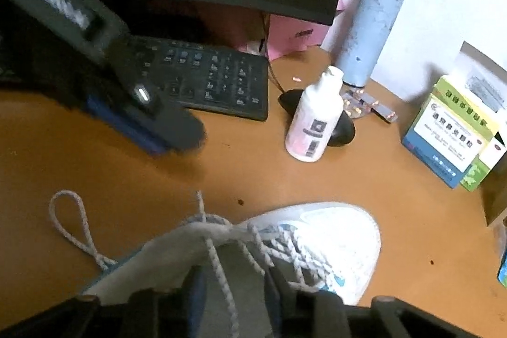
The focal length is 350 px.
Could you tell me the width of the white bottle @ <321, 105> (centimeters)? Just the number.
4.4
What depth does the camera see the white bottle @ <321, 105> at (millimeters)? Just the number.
334
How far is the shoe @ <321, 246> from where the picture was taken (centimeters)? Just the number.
23.2
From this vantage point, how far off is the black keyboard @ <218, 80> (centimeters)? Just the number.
42.6
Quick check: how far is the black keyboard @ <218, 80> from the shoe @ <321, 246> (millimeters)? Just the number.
276
